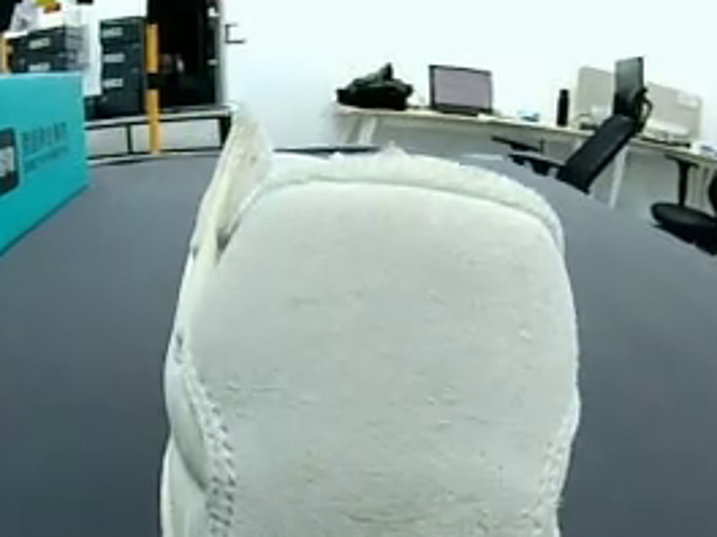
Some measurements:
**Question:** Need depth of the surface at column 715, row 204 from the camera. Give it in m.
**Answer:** 2.701 m

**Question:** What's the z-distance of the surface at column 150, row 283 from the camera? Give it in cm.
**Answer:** 36.2 cm

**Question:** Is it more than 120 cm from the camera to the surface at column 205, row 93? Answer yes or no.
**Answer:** Yes

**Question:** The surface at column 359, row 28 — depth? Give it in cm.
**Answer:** 299.2 cm

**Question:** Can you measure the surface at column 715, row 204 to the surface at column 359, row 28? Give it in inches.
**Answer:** 84.4 in

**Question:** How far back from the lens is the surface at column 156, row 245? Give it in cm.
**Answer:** 44.0 cm

